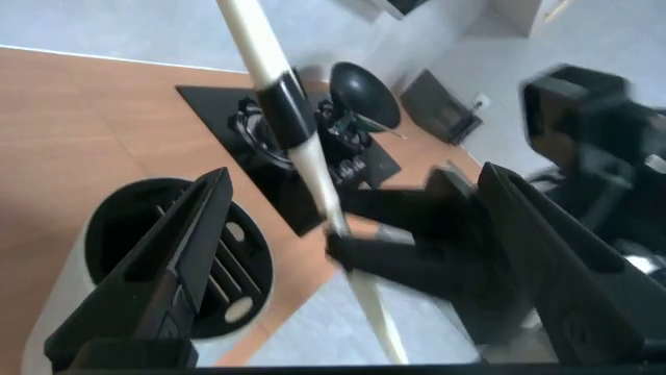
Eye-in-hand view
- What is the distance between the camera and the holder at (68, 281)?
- That's 8.5 inches.
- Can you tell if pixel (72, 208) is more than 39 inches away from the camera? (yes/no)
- No
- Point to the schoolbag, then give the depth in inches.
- I can't see the schoolbag here.
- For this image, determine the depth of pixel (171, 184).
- 10.2 inches from the camera.
